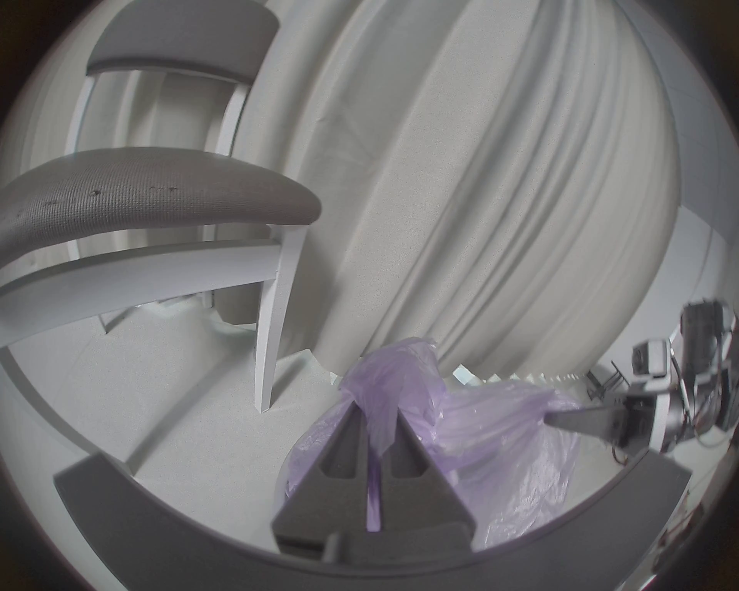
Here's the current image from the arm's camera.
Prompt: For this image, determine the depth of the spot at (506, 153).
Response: About 28.0 centimeters.

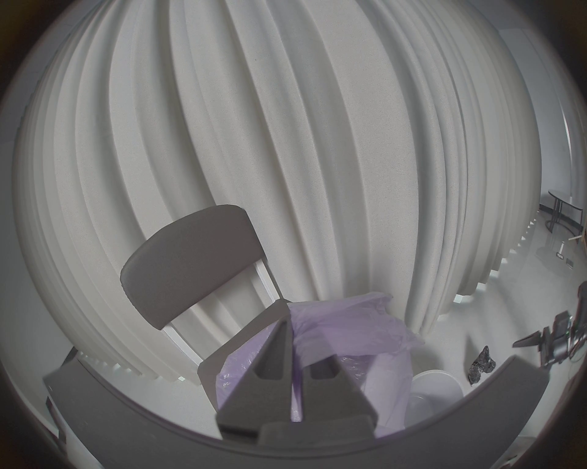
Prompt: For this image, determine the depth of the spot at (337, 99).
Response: About 28.7 centimeters.

